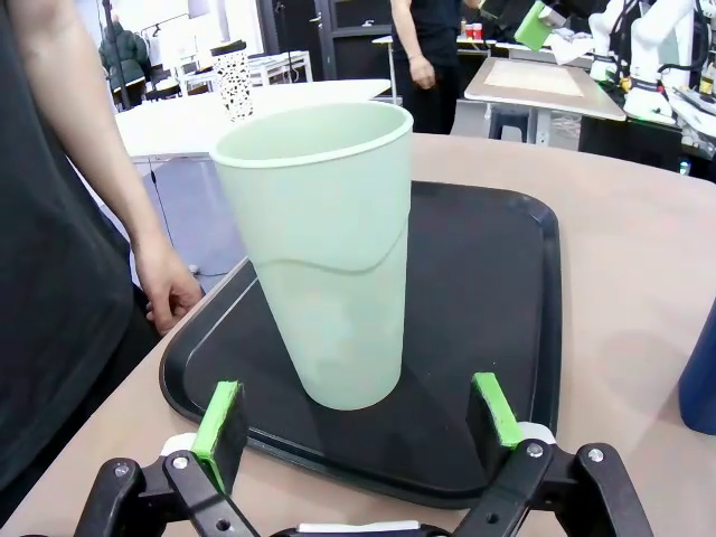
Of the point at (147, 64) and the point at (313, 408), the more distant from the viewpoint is the point at (147, 64).
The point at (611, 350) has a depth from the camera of 24.9 cm.
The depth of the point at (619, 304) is 28.3 cm.
